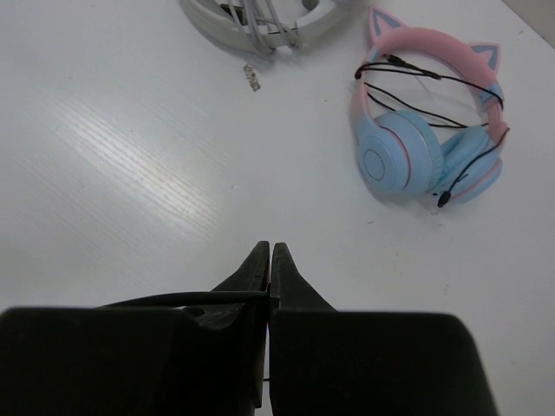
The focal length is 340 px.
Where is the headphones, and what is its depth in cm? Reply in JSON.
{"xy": [403, 159], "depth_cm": 31.3}
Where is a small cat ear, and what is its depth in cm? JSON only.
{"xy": [490, 51], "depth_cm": 40.2}
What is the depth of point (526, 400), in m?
0.39
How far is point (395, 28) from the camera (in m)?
0.38
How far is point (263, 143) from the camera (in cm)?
36.3
